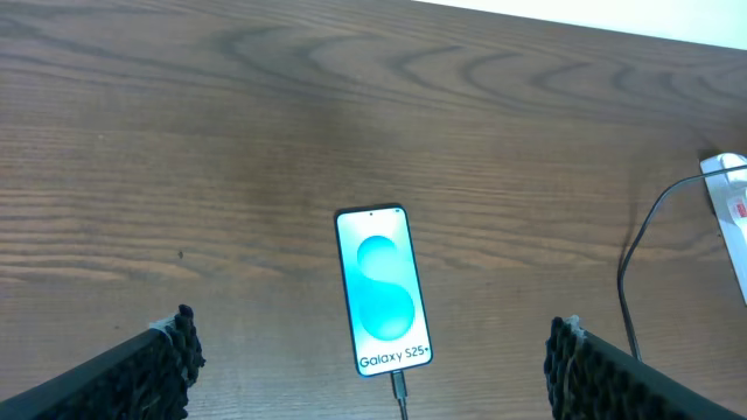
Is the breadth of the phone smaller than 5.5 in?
yes
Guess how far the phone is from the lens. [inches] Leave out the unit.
14.2
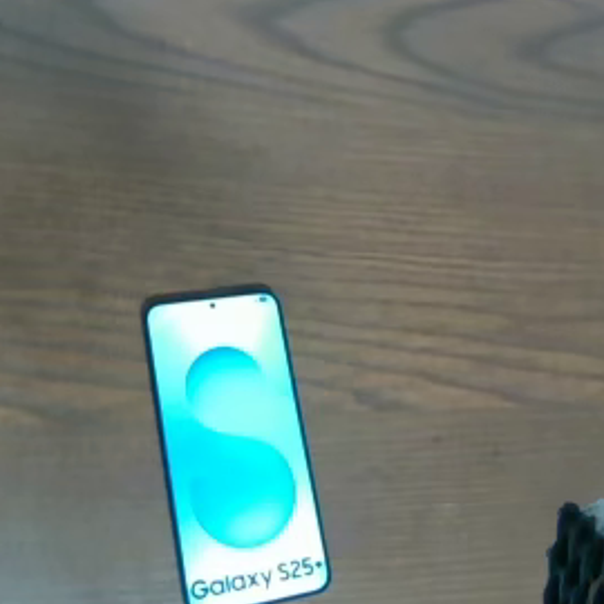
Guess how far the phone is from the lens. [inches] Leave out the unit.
14.2
